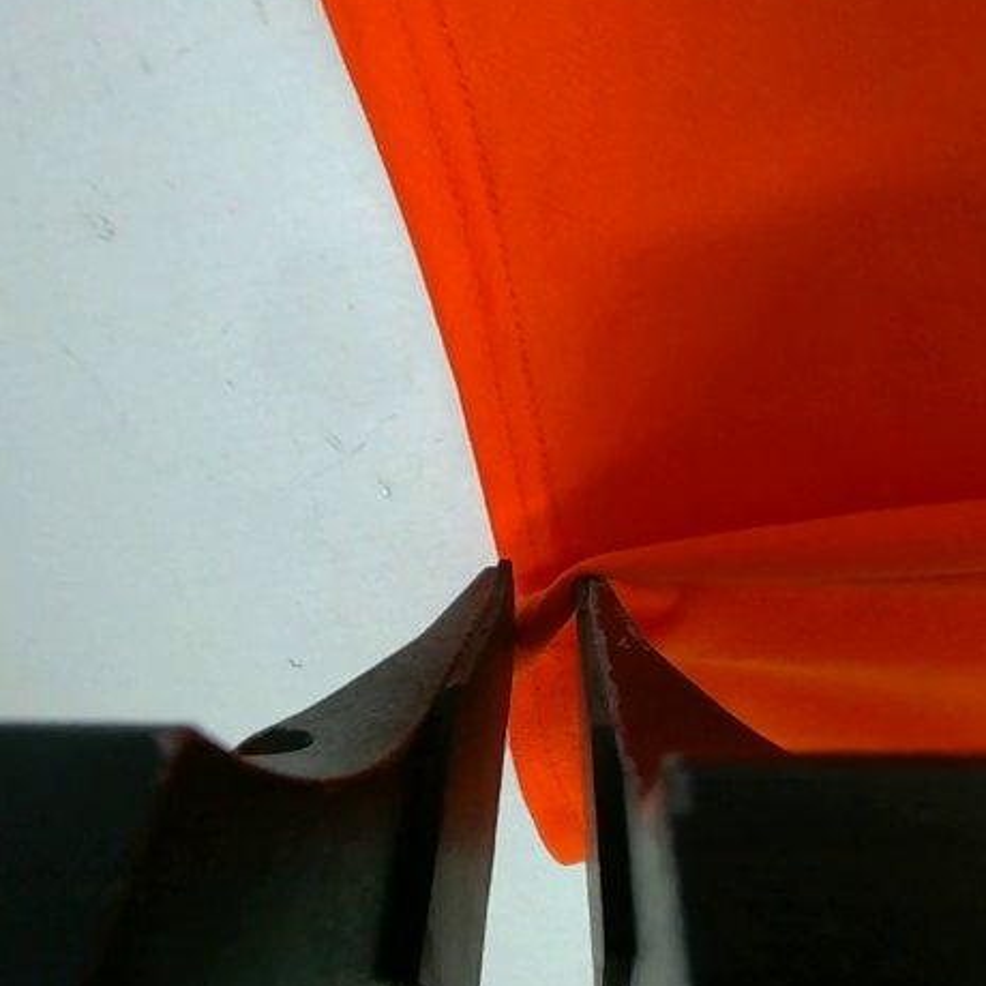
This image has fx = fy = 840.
Whether the orange cloth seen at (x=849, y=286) is to the gripper's right.
Options: No | Yes
-> Yes
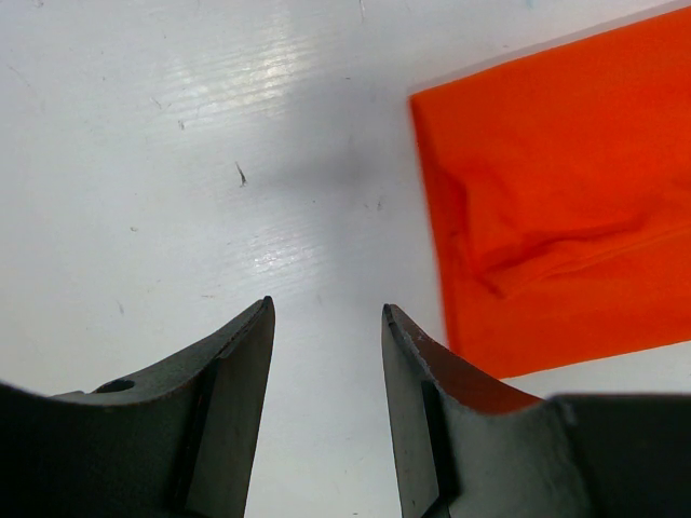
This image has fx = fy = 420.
Whether the orange cloth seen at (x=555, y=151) is to the gripper's right.
Options: No | Yes
-> Yes
